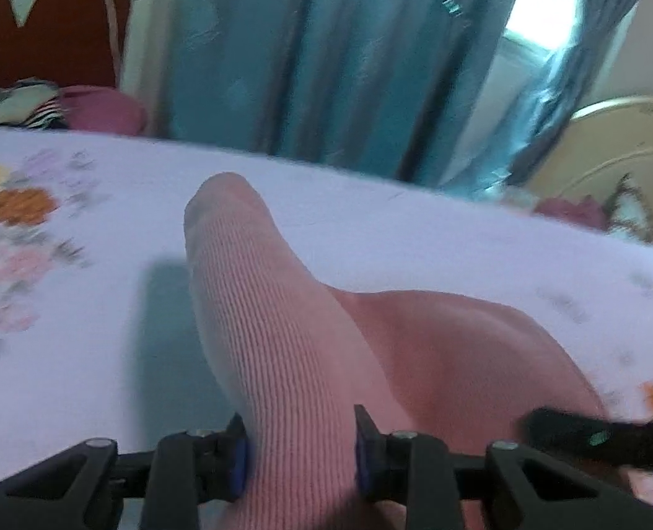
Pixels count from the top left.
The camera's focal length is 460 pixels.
Prompt: In terms of distance to the camera, which is greater: the spot at pixel (142,345) or the spot at pixel (258,402)?
A: the spot at pixel (142,345)
B: the spot at pixel (258,402)
Response: A: the spot at pixel (142,345)

Prompt: How far does the camera sit from the spot at pixel (256,135)?
A: 1.27 m
B: 0.85 m
Response: A: 1.27 m

Prompt: depth of the spot at pixel (312,88)
A: 2.63 m
B: 1.23 m
Response: B: 1.23 m

Prompt: What's the depth of the spot at pixel (463,134) in this frame?
A: 0.63 m
B: 1.44 m
C: 2.17 m
D: 0.95 m
Response: B: 1.44 m

Prompt: Work out how far the spot at pixel (463,134) is from the spot at pixel (141,53).
A: 2.21 m
B: 1.03 m
Response: B: 1.03 m

Prompt: What is the direct line distance between the spot at pixel (496,103) and the spot at pixel (142,345)?
A: 4.30 m
B: 2.11 m
C: 3.01 m
D: 1.47 m
Response: D: 1.47 m

Prompt: Please report the distance between the lens and the spot at pixel (141,53).
A: 2.28 m
B: 1.14 m
Response: B: 1.14 m

